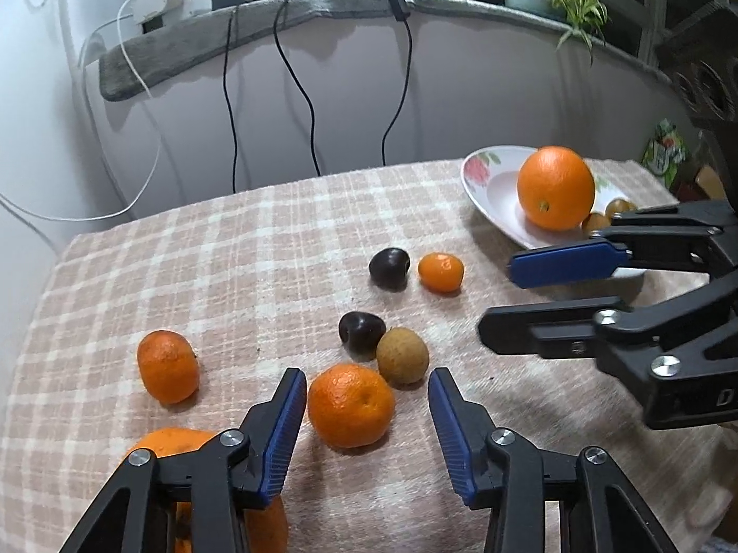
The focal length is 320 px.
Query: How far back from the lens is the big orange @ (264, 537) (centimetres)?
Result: The depth of the big orange @ (264, 537) is 8.0 cm.
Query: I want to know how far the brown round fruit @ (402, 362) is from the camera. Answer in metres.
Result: Measured from the camera, the brown round fruit @ (402, 362) is 0.146 m away.
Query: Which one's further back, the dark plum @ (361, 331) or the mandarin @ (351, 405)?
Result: Out of the dark plum @ (361, 331) and the mandarin @ (351, 405), the one further from the camera is the dark plum.
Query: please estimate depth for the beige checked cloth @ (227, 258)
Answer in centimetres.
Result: The camera is separated from the beige checked cloth @ (227, 258) by 22.0 cm.
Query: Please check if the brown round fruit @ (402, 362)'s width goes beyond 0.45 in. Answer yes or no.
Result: Yes.
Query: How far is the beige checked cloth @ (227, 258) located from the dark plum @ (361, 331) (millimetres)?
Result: The distance from the beige checked cloth @ (227, 258) to the dark plum @ (361, 331) is 125 mm.
